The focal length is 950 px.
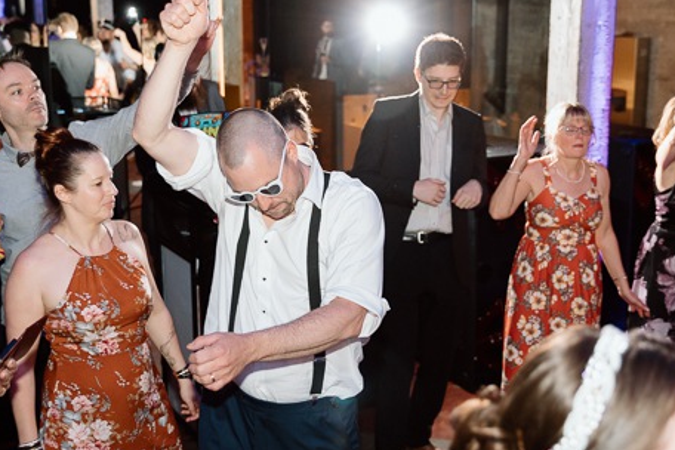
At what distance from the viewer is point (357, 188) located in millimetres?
2515

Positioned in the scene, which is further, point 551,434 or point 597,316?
point 597,316

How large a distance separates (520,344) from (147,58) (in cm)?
834

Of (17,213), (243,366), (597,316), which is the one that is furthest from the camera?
(597,316)

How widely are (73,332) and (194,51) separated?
0.88 m

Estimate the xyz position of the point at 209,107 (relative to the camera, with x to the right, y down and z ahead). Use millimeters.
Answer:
(-784, -720, 5794)

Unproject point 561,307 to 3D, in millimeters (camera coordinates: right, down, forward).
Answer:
(928, 340, 3912)

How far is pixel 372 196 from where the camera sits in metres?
2.52

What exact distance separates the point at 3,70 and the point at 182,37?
148 cm

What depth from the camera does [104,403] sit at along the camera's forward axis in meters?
2.74

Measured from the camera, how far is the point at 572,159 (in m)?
3.92

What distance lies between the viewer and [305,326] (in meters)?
2.27

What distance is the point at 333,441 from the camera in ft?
8.18

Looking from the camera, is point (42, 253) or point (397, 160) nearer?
point (42, 253)

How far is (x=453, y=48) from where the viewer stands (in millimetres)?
3729

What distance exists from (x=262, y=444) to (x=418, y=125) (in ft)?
5.63

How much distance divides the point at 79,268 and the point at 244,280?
0.54 metres

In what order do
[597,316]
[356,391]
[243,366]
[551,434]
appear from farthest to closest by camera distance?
[597,316]
[356,391]
[243,366]
[551,434]

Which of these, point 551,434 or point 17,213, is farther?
point 17,213

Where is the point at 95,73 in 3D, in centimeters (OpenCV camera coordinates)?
(-259, -162, 1012)

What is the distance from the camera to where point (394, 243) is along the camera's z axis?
3711 millimetres

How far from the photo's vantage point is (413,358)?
145 inches

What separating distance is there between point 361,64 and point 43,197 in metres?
8.21
